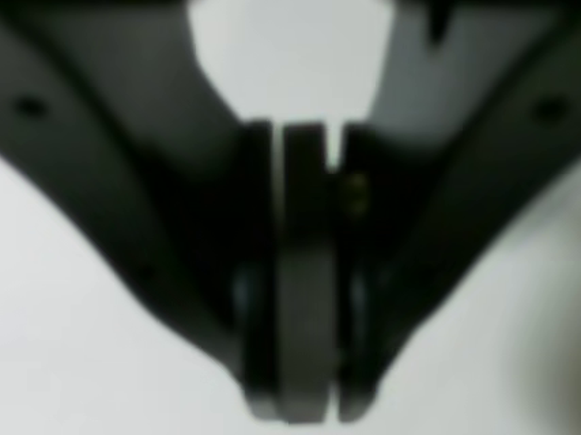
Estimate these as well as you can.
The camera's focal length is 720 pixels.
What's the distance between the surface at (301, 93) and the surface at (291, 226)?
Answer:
Best guess: 3.4 inches.
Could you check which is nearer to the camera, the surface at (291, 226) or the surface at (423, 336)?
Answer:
The closer one is the surface at (291, 226).
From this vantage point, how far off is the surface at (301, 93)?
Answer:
It's roughly 6.9 inches from the lens.
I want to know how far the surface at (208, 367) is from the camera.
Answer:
I'd say 6.8 inches.
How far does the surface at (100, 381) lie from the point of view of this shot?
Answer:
About 6.8 inches.
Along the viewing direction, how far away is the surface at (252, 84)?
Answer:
Looks like 6.9 inches.
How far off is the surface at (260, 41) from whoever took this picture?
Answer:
7.0 inches.
